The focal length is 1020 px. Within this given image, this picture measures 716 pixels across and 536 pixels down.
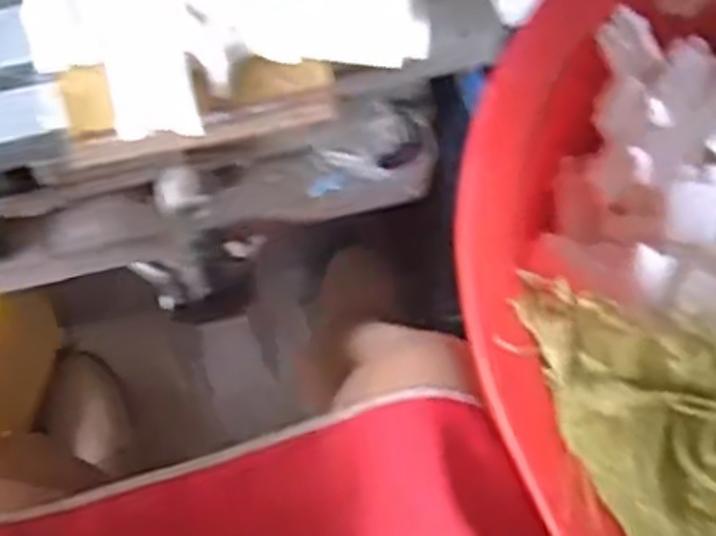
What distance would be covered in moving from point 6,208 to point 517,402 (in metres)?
0.318

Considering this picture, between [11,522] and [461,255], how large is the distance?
0.311 metres

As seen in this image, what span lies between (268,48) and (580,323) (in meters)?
0.297

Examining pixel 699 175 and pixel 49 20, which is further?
pixel 699 175

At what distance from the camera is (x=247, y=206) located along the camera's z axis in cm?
40.5

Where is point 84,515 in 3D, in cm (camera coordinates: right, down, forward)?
(-16.6, 15.0, 60.8)

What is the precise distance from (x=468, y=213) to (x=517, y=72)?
0.315ft

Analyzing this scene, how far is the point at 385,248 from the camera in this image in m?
1.005

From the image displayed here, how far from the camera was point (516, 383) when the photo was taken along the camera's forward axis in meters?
0.578

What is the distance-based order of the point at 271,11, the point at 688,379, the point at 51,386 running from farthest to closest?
the point at 51,386, the point at 688,379, the point at 271,11

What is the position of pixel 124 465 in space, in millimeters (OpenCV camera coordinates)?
(-240, 202, 1031)

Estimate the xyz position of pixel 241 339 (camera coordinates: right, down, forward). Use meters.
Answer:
(-0.128, 0.078, 1.105)

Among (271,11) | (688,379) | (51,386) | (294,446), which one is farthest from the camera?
(51,386)

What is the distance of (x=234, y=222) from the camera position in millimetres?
406

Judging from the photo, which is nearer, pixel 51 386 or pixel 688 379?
pixel 688 379

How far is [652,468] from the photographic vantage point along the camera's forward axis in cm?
49.6

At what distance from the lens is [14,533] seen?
1.929ft

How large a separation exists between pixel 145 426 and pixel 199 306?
71.3 cm

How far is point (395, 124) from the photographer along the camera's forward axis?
14.55 inches

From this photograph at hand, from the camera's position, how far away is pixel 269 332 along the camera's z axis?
3.645ft

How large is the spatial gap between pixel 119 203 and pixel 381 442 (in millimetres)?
276

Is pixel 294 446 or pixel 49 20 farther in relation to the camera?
pixel 294 446

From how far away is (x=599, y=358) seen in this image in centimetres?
55.6
